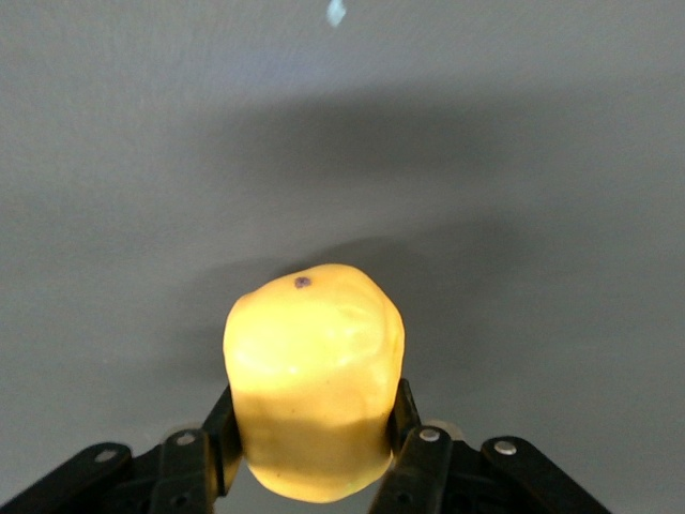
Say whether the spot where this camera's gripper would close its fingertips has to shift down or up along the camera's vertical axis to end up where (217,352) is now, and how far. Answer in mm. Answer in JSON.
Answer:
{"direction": "up", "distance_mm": 21}

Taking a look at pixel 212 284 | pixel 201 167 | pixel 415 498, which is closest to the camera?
pixel 415 498

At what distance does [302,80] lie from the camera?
0.14 metres

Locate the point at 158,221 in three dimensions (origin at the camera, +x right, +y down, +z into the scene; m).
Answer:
(-0.073, -0.016, 0.161)

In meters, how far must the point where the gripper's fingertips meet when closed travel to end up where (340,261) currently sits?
0.06

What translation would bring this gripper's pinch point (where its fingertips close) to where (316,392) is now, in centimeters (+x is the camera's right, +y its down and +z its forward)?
(0.1, -2.2, -3.8)

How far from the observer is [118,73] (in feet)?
0.45

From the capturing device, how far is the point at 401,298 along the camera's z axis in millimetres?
184

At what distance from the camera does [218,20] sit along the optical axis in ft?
0.44

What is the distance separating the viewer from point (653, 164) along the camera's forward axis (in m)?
0.17

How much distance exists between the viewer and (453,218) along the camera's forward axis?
170 millimetres

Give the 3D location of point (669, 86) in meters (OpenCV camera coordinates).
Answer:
(0.121, -0.066, 0.154)

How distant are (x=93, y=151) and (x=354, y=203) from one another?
0.318 feet

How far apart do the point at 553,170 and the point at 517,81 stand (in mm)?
39

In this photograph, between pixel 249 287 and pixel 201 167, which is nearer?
pixel 201 167

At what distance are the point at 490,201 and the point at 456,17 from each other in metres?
0.07

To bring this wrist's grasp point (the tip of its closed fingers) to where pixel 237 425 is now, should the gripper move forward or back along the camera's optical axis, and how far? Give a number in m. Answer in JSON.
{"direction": "back", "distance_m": 0.028}

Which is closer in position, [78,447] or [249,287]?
[249,287]

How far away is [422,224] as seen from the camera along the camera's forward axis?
0.17 meters

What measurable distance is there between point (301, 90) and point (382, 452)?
0.420ft

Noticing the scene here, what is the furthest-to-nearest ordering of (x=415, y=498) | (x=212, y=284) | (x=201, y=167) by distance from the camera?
(x=212, y=284), (x=201, y=167), (x=415, y=498)

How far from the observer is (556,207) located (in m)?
0.17

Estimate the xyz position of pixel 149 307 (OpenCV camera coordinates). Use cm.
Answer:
(-8.4, 2.0, 17.7)

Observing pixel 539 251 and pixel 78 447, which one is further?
pixel 78 447

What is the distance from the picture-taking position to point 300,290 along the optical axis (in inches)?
5.20

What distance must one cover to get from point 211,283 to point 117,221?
1.69 inches

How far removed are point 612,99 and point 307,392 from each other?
0.15 meters
